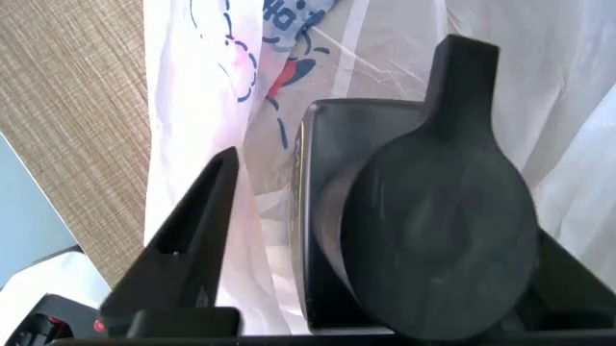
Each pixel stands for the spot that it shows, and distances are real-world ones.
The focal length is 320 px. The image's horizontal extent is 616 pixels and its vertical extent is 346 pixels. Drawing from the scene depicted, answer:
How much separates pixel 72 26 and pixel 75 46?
0.012 m

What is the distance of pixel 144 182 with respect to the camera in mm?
176

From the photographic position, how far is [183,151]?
16.7 centimetres

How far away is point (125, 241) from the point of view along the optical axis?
0.572 feet

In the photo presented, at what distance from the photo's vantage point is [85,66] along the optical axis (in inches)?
6.90

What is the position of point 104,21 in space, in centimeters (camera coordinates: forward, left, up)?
(17.6, 11.7, 8.6)

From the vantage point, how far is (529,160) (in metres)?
0.189

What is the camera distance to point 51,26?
0.574 ft

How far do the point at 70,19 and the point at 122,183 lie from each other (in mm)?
98

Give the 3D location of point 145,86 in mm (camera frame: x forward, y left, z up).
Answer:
(176, 93, 49)

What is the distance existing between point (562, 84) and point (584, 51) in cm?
2.3

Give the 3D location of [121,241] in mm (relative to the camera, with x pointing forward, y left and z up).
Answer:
(174, 105, -39)

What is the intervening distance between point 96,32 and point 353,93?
151 mm

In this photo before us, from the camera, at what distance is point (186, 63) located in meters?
0.168

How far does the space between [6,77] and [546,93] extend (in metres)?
0.314

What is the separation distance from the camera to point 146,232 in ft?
0.571

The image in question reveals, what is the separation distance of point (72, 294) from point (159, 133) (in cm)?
60.7

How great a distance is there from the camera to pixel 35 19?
0.175 metres
